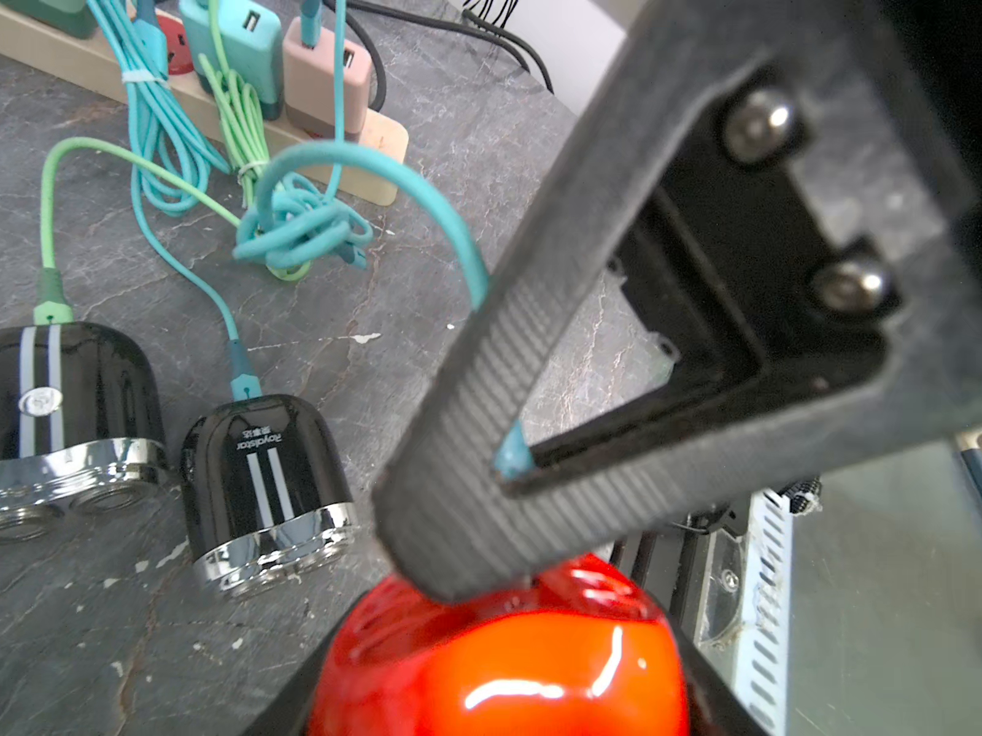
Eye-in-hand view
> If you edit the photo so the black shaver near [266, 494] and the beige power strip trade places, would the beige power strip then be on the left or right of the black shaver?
right
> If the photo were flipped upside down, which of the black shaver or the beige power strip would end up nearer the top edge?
the black shaver
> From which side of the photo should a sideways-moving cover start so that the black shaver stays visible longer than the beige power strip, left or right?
left
